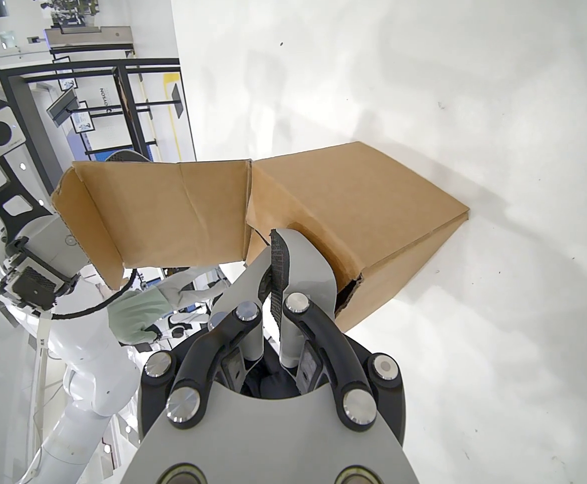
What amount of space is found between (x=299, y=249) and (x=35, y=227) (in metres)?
0.224

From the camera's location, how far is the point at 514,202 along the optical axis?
0.098 meters

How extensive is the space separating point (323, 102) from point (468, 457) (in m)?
0.276

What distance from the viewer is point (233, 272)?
0.487 m

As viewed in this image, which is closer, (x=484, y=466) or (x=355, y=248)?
(x=355, y=248)

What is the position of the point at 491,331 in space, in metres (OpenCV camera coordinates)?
(0.105, 0.048, 0.124)

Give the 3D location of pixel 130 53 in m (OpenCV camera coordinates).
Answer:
(-2.053, -2.371, 2.710)

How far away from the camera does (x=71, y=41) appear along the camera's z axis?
2.422 meters

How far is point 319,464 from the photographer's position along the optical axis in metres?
0.048

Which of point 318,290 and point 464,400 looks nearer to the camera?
point 318,290

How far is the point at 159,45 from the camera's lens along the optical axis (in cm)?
193.3

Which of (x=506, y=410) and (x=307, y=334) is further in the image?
(x=506, y=410)

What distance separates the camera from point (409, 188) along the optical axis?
0.389 feet

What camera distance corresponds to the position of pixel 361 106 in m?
0.143

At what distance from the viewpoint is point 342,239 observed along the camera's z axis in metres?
0.088

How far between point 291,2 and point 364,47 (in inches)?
3.01

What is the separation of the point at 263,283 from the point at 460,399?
16.0cm
